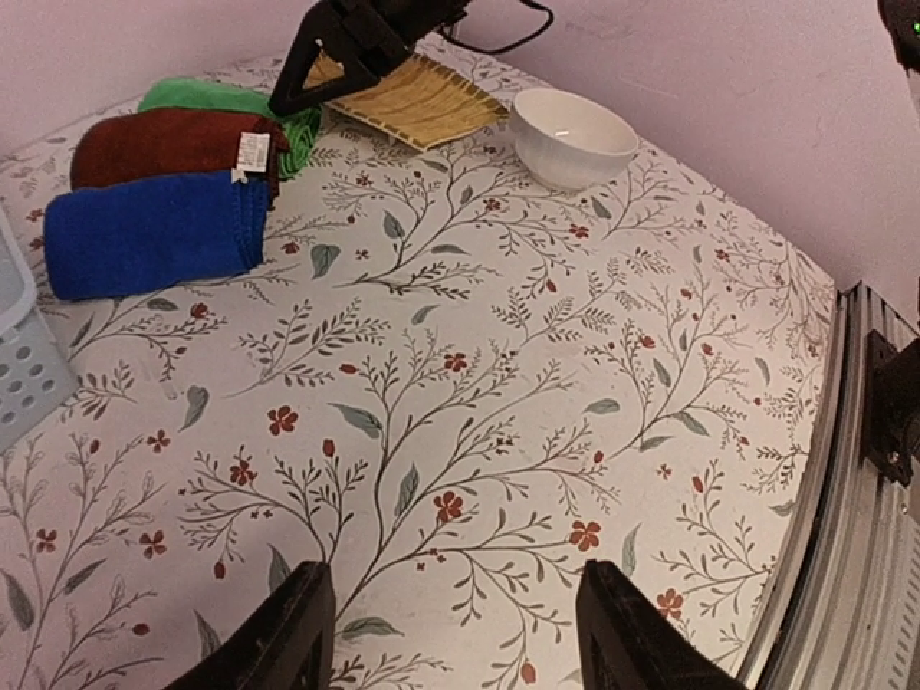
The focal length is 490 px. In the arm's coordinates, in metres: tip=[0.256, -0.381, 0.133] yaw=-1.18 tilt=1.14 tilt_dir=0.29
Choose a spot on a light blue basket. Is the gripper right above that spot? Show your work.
Light blue basket: at (36, 377)
Where the gripper would land: (394, 631)
Offset right in the image ≈ -0.195 m
Offset up in the image ≈ 0.080 m
Image right, in the arm's axes = (cos(yaw), sin(yaw)) = (cos(-1.18), sin(-1.18)) = (0.381, -0.925)
Image up, in the arm's axes = (-sin(yaw), cos(yaw)) = (0.925, 0.381)
Move = offset right × image right + offset up × image up = -0.195 × (0.381, -0.925) + 0.080 × (0.925, 0.381) = (0.000, 0.211) m
Goal = tip + move = (0.256, -0.381) + (0.000, 0.211) = (0.256, -0.170) m
Length of the move = √(0.000² + 0.211²) = 0.211 m
Lined up (within 0.02 m)? 0.211 ≥ 0.02, so no
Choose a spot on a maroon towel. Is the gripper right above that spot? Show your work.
Maroon towel: at (158, 143)
Where the gripper would land: (394, 631)
Offset right in the image ≈ -0.189 m
Offset up in the image ≈ 0.248 m
Image right, in the arm's axes = (cos(yaw), sin(yaw)) = (cos(-1.18), sin(-1.18)) = (0.381, -0.925)
Image up, in the arm's axes = (-sin(yaw), cos(yaw)) = (0.925, 0.381)
Move = offset right × image right + offset up × image up = -0.189 × (0.381, -0.925) + 0.248 × (0.925, 0.381) = (0.157, 0.269) m
Goal = tip + move = (0.256, -0.381) + (0.157, 0.269) = (0.413, -0.112) m
Length of the move = √(0.157² + 0.269²) = 0.311 m
Lined up (within 0.02 m)? 0.311 ≥ 0.02, so no
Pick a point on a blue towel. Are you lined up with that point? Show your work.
Blue towel: at (145, 236)
Where the gripper would land: (394, 631)
Offset right in the image ≈ -0.167 m
Offset up in the image ≈ 0.178 m
Image right, in the arm's axes = (cos(yaw), sin(yaw)) = (cos(-1.18), sin(-1.18)) = (0.381, -0.925)
Image up, in the arm's axes = (-sin(yaw), cos(yaw)) = (0.925, 0.381)
Move = offset right × image right + offset up × image up = -0.167 × (0.381, -0.925) + 0.178 × (0.925, 0.381) = (0.101, 0.222) m
Goal = tip + move = (0.256, -0.381) + (0.101, 0.222) = (0.357, -0.159) m
Length of the move = √(0.101² + 0.222²) = 0.244 m
Lined up (within 0.02 m)? 0.244 ≥ 0.02, so no
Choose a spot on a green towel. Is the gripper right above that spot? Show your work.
Green towel: at (177, 92)
Where the gripper would land: (394, 631)
Offset right in the image ≈ -0.217 m
Offset up in the image ≈ 0.334 m
Image right, in the arm's axes = (cos(yaw), sin(yaw)) = (cos(-1.18), sin(-1.18)) = (0.381, -0.925)
Image up, in the arm's axes = (-sin(yaw), cos(yaw)) = (0.925, 0.381)
Move = offset right × image right + offset up × image up = -0.217 × (0.381, -0.925) + 0.334 × (0.925, 0.381) = (0.226, 0.328) m
Goal = tip + move = (0.256, -0.381) + (0.226, 0.328) = (0.482, -0.053) m
Length of the move = √(0.226² + 0.328²) = 0.398 m
Lined up (within 0.02 m)? 0.398 ≥ 0.02, so no
